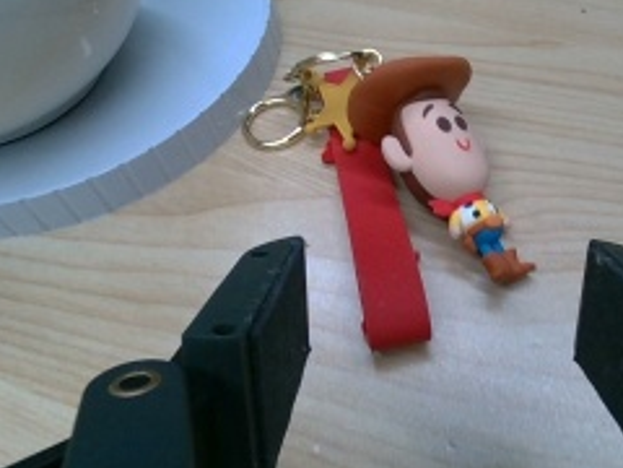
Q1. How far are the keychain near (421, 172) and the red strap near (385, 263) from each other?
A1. 2.8 cm

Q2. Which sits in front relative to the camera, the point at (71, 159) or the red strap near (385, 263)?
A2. the red strap near (385, 263)

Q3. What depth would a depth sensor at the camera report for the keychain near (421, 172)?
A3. 15.6 cm

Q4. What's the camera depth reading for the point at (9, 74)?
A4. 16.0 cm

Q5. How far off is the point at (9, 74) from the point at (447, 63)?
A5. 11.5 cm

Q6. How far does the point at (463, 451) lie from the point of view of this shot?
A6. 13.0 cm

